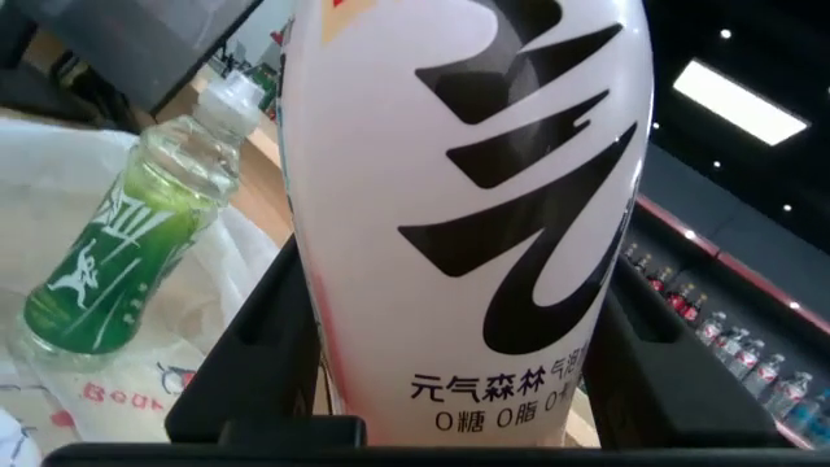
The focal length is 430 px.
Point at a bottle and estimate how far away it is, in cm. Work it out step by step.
Pixel: (177, 182)
Opposite edges: (48, 362), (247, 79)
Span in the image = sqrt((247 - 48)^2 + (362 - 79)^2) = 346 px
Actual span ≈ 23.4 cm
Depth = focal length * actual span / span in the image = 430 * 23.4 / 346 = 29.1 cm
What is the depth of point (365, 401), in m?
0.08
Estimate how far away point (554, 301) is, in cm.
6.9
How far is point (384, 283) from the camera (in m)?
0.07
